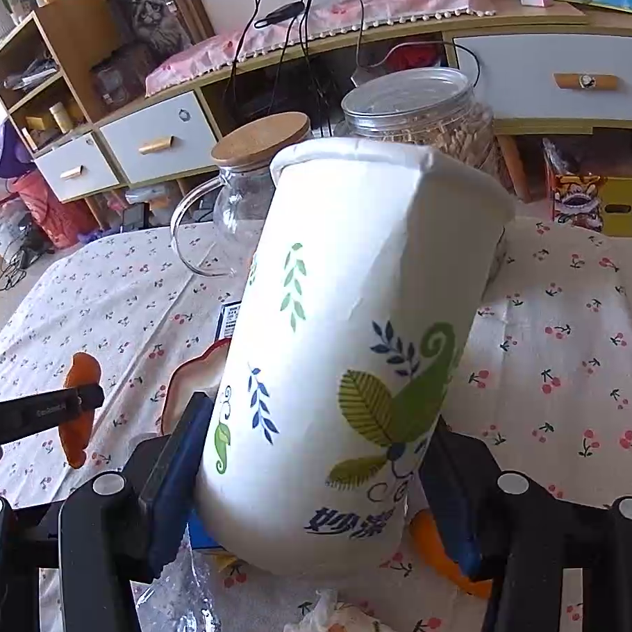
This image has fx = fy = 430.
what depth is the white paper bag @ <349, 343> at 7.4 centimeters.
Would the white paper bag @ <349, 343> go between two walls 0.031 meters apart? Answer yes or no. No.
